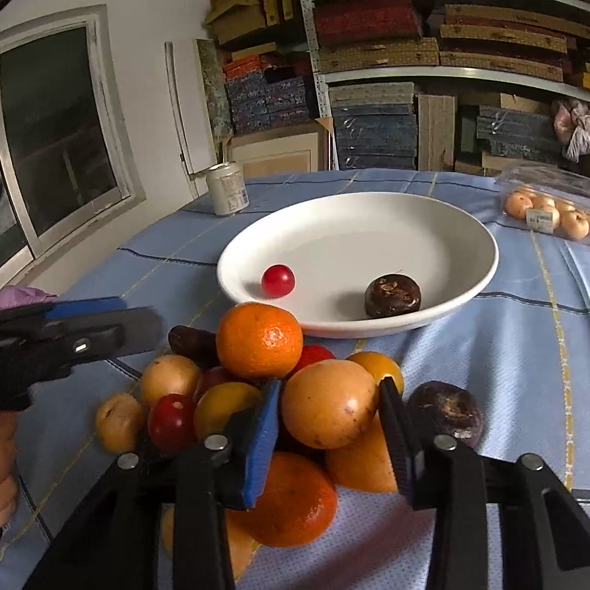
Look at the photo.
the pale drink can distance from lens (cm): 45
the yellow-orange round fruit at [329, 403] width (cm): 4
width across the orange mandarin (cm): 5
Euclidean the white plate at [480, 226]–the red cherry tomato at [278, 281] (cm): 20
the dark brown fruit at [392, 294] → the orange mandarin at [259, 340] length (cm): 10
